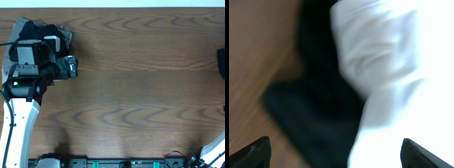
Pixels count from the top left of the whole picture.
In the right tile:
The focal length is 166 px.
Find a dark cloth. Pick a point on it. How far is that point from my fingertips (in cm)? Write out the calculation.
Where the fingertips would meet: pixel (335, 151), depth ≈ 9.5 cm
Dark cloth: pixel (312, 121), depth ≈ 16.1 cm
Forward = object depth − fingertip depth = 16.1 − 9.5 = 6.6 cm
Right of the fingertips ≈ -2.2 cm
Down from the fingertips ≈ -0.4 cm
Straight-line distance = √(forward² + right² + down²) = √(6.6² + (-2.2)² + (-0.4)²) = 7.0 cm
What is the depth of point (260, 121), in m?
0.17
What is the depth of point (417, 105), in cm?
14.9
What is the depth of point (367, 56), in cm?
15.4
